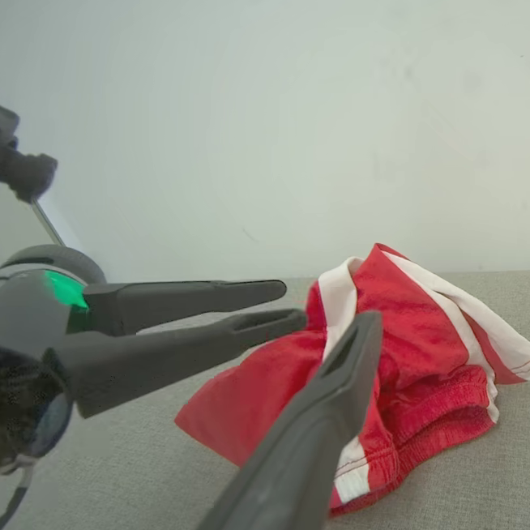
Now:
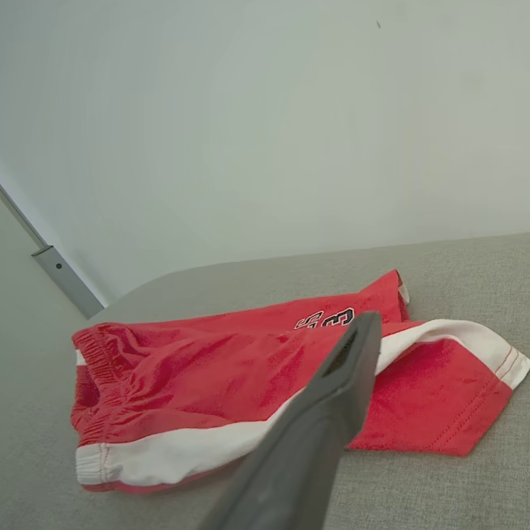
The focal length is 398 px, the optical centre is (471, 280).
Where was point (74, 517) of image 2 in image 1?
[107, 513]
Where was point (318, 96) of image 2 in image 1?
[347, 131]
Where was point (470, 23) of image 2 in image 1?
[493, 77]
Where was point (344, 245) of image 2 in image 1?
hidden
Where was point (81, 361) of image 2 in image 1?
hidden
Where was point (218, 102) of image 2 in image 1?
[252, 130]
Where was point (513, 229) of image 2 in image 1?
[520, 265]
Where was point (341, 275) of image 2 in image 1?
hidden
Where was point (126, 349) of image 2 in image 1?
hidden
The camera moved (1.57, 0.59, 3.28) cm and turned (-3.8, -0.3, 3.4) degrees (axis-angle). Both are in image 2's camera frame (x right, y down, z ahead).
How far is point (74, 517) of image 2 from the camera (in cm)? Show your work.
In image 1: (107, 513)
Lens distortion: too large to triangulate
Depth ~ 24.2 cm
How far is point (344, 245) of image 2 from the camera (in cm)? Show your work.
In image 1: hidden, so can't triangulate
Depth ~ 69.8 cm
